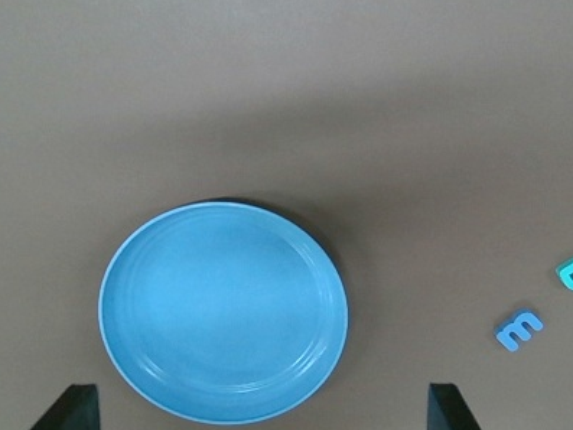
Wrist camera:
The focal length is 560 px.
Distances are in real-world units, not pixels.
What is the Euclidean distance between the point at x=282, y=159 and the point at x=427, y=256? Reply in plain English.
The direct distance between the point at x=282, y=159 and the point at x=427, y=256 works out to 144 mm.
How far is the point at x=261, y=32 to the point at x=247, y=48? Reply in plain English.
The vector from the point at x=261, y=32 to the point at x=247, y=48 has a length of 16 mm.
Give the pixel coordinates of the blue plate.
x=224, y=312
